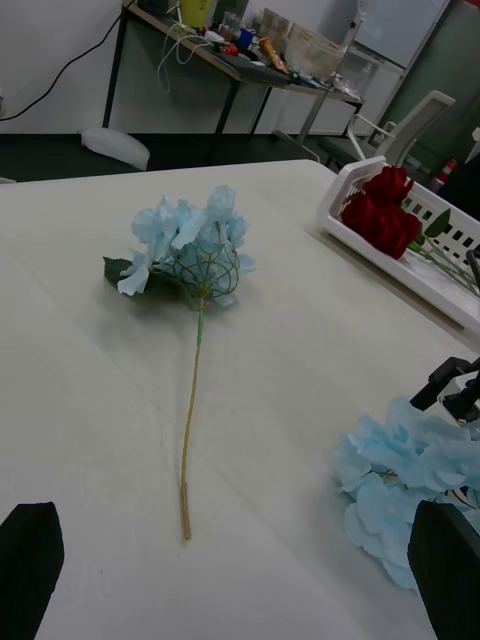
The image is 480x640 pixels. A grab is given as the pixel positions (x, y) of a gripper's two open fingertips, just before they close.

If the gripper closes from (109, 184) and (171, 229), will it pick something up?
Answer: No

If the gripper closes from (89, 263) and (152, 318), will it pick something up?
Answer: No

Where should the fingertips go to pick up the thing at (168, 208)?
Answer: [[197, 201], [269, 246]]

